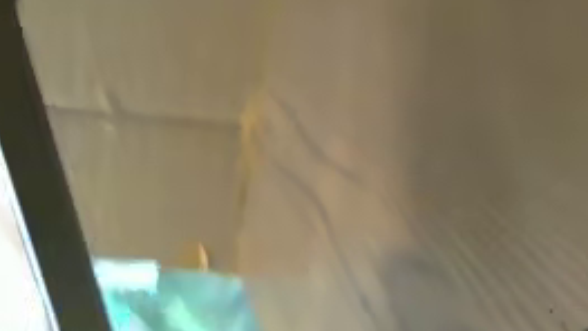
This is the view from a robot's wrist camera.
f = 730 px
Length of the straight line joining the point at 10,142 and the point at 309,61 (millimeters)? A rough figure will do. It's about 583 millimetres.
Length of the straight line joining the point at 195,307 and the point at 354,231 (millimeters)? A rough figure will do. It's about 550 millimetres.
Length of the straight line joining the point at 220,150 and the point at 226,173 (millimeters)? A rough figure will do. It's about 32 millimetres.
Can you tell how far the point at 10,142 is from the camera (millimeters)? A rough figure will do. Maybe 99 millimetres.
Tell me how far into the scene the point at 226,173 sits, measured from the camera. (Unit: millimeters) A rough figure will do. The camera is 958 millimetres from the point at 226,173.
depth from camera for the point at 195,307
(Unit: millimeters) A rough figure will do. The point at 195,307 sits about 1023 millimetres away.
